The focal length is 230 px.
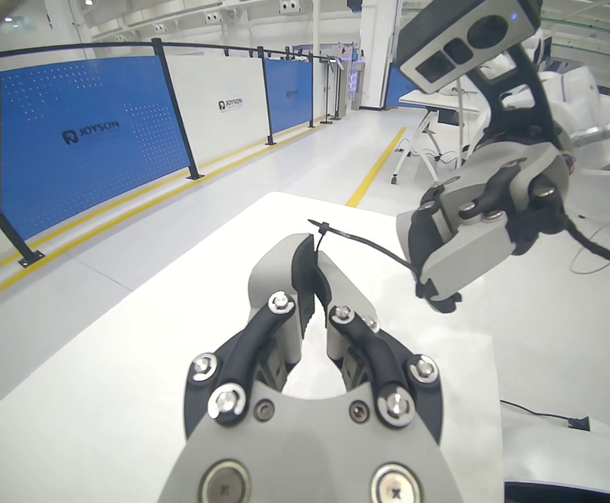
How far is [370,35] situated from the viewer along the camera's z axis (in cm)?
419.9

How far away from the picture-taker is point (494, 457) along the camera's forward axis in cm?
22.9

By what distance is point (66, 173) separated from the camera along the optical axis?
1.50m

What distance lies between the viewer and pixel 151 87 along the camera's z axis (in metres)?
1.79

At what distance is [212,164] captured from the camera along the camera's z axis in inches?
106.54

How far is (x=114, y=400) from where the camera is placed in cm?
27.7

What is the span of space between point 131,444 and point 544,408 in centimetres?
133.2

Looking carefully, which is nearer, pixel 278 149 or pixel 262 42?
pixel 278 149

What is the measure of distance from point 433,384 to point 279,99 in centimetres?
390.5

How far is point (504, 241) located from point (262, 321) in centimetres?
11.6

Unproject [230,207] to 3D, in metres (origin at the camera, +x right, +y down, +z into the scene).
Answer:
(-0.703, -0.392, 2.007)

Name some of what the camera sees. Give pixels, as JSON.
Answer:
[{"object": "thin black zip tie", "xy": [362, 238]}]

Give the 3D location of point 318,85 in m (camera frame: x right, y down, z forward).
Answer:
(0.138, -2.931, 3.913)

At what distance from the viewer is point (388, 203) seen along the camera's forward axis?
201.0 cm

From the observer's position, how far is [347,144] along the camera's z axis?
3.40 m

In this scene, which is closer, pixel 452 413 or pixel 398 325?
pixel 452 413

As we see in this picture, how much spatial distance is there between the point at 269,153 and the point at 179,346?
10.527 ft

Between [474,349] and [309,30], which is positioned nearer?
[474,349]
